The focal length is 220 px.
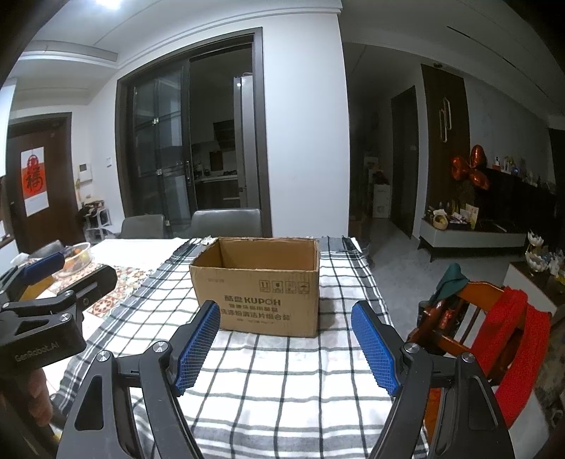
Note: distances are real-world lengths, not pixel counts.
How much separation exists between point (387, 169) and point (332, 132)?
2.495m

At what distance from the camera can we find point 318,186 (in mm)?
1528

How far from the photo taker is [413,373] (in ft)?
0.211

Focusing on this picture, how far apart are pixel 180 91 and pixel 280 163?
1162mm

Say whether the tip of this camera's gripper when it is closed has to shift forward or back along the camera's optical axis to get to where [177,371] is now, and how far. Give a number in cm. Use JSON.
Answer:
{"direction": "back", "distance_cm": 6.2}

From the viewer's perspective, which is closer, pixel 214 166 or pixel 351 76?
pixel 351 76

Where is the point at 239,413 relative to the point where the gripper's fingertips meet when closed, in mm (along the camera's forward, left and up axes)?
(114, 69, -216)

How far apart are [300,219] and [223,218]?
78.7 centimetres

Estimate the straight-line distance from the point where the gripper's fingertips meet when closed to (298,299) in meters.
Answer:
0.232

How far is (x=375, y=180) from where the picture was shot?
3408 millimetres

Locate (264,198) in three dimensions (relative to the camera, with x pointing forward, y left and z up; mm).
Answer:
(1620, 163, 337)

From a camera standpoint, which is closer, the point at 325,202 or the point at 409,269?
the point at 325,202

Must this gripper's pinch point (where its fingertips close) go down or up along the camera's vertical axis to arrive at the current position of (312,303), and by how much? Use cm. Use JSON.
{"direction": "down", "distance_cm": 6.5}

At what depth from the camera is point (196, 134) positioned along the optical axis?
342.6cm

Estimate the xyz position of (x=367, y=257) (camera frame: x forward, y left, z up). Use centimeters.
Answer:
(222.3, -87.5, -15.4)

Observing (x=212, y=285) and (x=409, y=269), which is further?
(x=409, y=269)

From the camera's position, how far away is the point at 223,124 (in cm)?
331.9

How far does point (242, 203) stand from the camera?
1.946 meters

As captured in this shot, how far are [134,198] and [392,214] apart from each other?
3.681 meters

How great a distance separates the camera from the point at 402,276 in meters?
1.822

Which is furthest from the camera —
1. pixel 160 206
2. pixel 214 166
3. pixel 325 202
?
pixel 214 166

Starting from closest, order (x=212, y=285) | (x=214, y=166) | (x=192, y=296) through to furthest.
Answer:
(x=212, y=285)
(x=192, y=296)
(x=214, y=166)

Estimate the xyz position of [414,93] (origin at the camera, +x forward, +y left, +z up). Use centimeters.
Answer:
(191.5, -163.4, 190.0)

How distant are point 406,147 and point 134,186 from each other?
346.3cm

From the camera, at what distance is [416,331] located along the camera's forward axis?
1.435 ft

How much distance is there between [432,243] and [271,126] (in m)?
1.951

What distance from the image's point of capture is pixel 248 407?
25.6 cm
